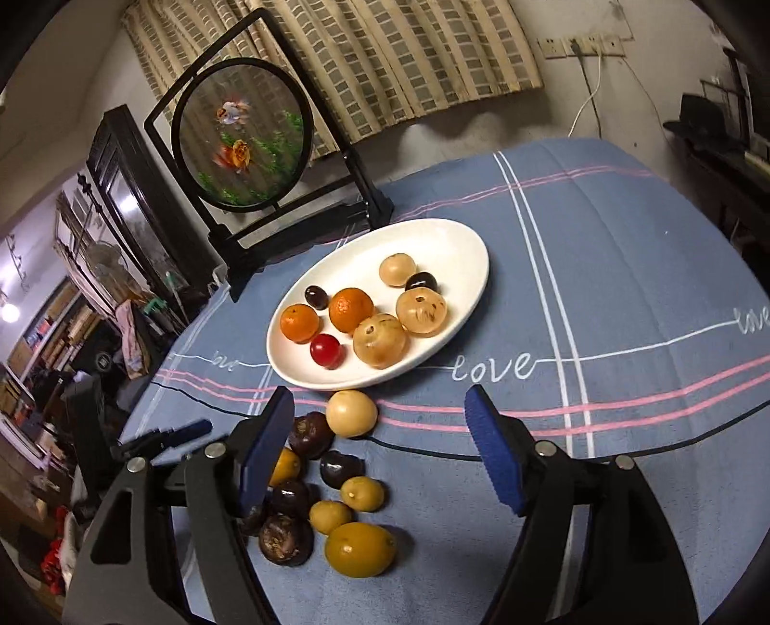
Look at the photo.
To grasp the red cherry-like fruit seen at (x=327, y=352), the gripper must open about 3.3 cm.
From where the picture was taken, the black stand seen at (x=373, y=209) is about 44.6 cm away.
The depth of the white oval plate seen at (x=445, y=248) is 32.5 cm.
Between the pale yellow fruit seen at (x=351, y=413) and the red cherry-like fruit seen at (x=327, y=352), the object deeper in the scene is the red cherry-like fruit.
